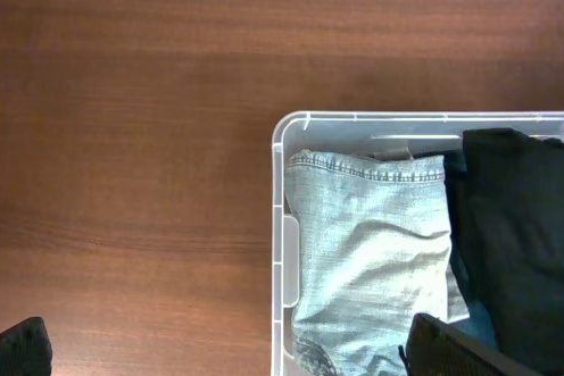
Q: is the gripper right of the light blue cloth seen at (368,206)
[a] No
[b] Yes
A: [a]
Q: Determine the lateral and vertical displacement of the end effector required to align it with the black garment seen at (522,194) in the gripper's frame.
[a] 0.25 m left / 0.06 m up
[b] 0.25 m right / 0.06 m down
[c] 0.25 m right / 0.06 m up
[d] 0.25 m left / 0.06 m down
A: [b]
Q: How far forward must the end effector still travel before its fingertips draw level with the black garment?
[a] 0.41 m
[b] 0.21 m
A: [b]
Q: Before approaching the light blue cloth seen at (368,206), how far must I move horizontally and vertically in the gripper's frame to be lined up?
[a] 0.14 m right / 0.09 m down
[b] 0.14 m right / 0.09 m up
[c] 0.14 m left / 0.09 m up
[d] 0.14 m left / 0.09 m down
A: [a]
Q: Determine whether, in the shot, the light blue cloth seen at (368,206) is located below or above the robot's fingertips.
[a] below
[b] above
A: [b]
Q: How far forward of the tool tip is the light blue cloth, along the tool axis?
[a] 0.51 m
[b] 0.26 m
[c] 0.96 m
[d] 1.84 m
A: [b]
